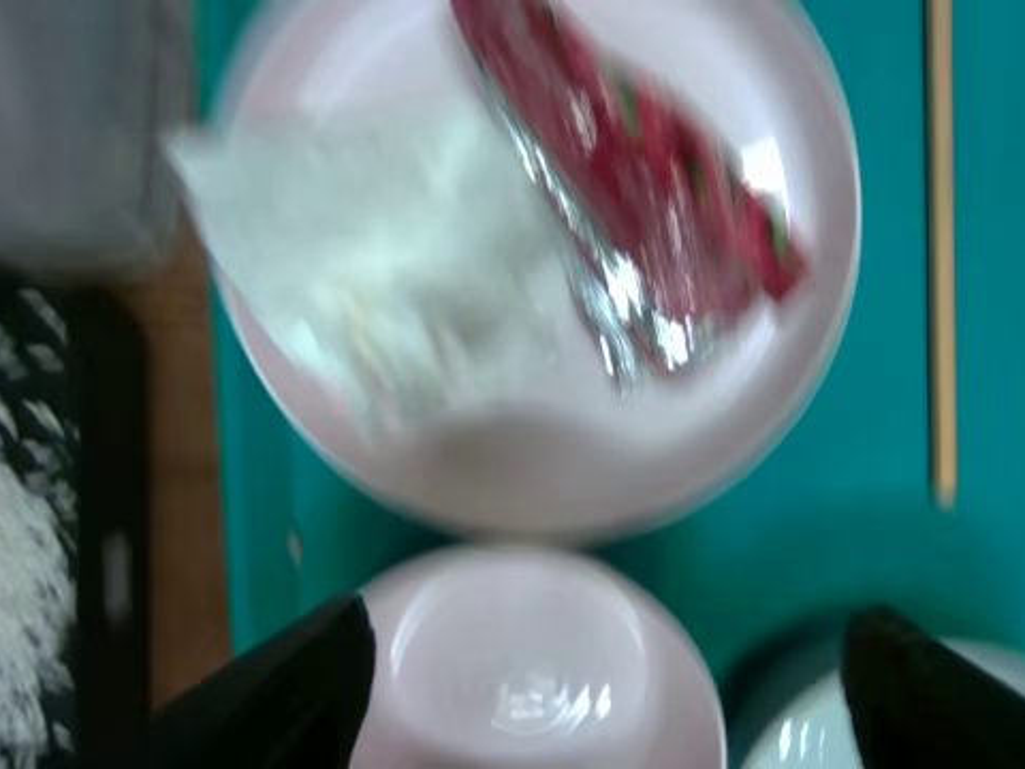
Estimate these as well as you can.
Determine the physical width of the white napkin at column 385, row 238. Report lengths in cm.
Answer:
~8.9 centimeters.
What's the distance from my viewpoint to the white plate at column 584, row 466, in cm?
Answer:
~21.9 centimeters.
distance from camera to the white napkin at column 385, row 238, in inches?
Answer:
~8.0 inches.
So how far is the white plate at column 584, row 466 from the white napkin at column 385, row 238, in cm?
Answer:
~9.1 centimeters.
